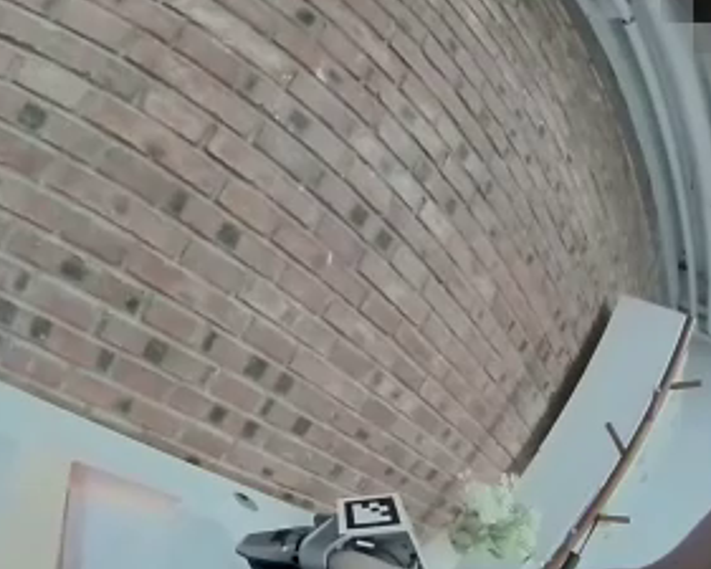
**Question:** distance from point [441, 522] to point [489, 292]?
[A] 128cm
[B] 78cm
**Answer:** [B]

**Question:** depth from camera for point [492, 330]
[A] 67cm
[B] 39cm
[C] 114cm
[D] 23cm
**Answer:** [C]

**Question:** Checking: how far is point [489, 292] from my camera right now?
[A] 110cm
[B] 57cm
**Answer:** [A]

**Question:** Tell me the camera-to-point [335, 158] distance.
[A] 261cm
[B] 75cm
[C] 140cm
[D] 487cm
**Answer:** [B]

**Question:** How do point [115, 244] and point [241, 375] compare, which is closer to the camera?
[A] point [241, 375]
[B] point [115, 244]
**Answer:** [B]

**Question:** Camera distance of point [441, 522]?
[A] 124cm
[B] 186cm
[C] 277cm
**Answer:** [A]

